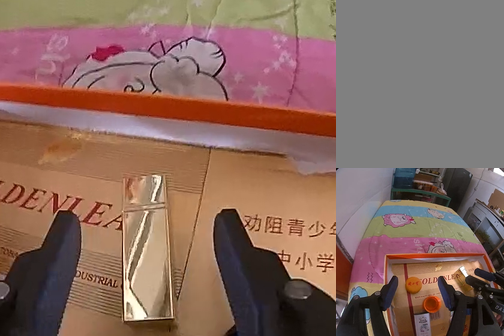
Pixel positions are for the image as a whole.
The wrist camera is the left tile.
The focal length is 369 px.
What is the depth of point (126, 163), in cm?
17.3
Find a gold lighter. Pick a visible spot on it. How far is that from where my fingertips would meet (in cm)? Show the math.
Where the fingertips would meet: at (153, 225), depth ≈ 12.9 cm
Gold lighter: at (148, 248), depth ≈ 13.0 cm
Forward = object depth - fingertip depth = 13.0 - 12.9 = 0.1 cm
Right of the fingertips ≈ -0.2 cm
Down from the fingertips ≈ 0.9 cm
Total distance = sqrt(forward^2 + right^2 + down^2) = sqrt(0.1^2 + (-0.2)^2 + 0.9^2) = 0.9 cm
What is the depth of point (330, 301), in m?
0.071
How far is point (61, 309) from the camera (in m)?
0.089
